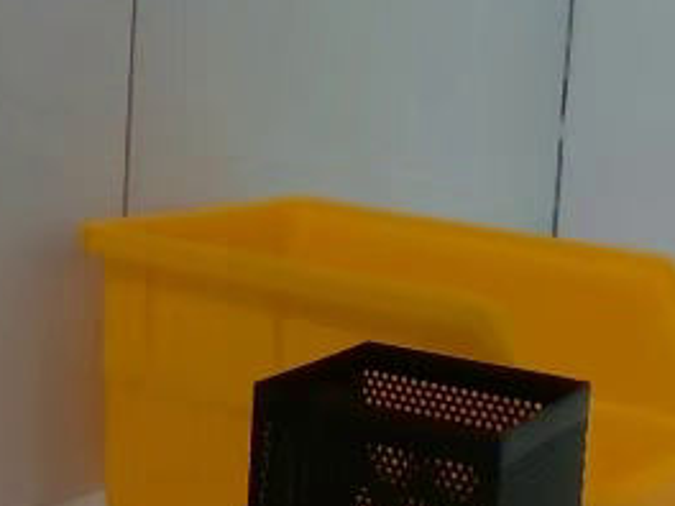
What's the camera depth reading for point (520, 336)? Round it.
Around 65 cm.
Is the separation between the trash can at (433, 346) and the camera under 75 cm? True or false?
True.
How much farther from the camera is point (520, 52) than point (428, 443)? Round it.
Around 52 cm deeper.
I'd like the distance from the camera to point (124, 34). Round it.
That's 64 cm.
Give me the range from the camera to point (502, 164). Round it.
Roughly 93 cm from the viewpoint.
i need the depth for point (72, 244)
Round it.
Somewhere near 63 cm.
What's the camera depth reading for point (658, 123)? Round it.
Its depth is about 96 cm.
